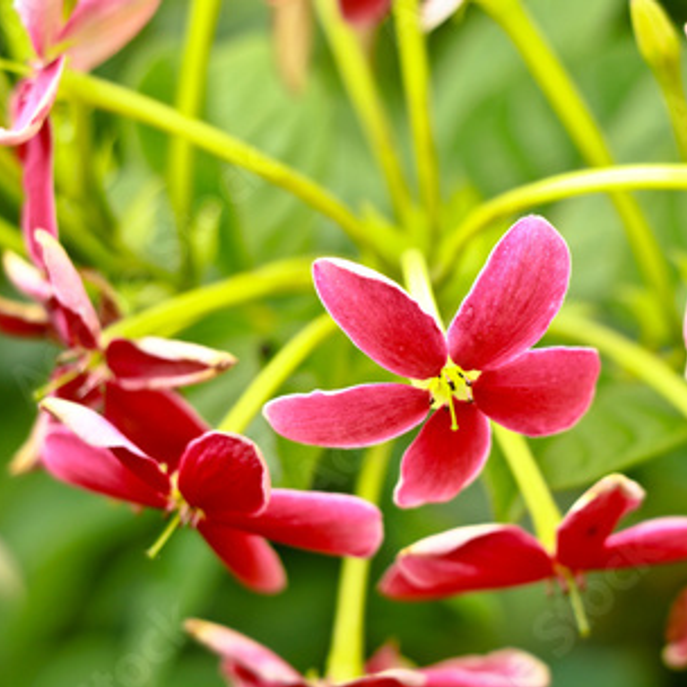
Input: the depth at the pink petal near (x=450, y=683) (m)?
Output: 0.213 m.
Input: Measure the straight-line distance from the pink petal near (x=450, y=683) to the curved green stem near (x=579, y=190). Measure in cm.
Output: 5.4 cm.
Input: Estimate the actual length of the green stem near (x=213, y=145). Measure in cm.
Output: 3.8 cm.
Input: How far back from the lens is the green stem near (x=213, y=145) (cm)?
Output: 21.9 cm.
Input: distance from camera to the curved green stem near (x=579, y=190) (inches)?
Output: 8.2 in.
